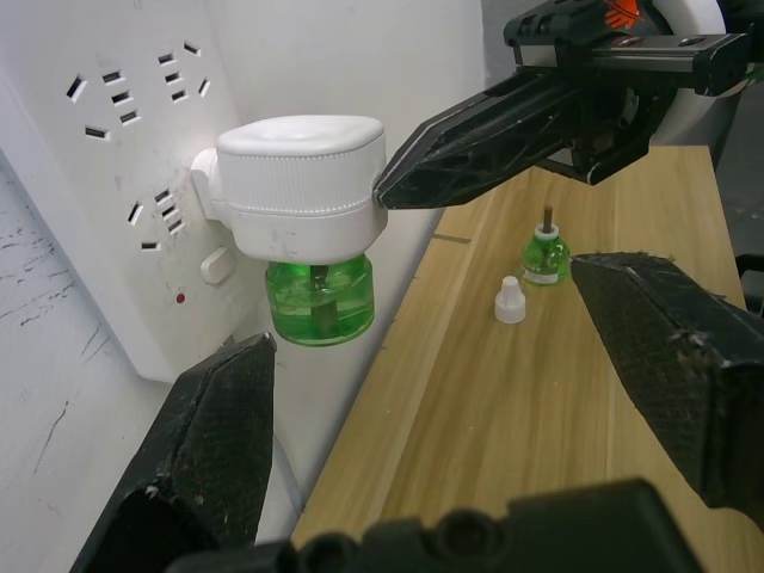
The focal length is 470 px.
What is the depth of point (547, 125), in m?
0.152
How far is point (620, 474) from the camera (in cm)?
31.2
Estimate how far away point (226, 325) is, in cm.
21.5
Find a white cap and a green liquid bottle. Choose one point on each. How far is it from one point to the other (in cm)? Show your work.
White cap: pixel (510, 302), depth ≈ 41.9 cm
Green liquid bottle: pixel (319, 300), depth ≈ 16.9 cm
Offset across the image ≈ 13.6 cm
Depth offset = 41.9 - 16.9 = 25.0 cm
Distance = √(offset across the image² + depth offset²) = √(13.6² + 25.0²) = 28.5 cm
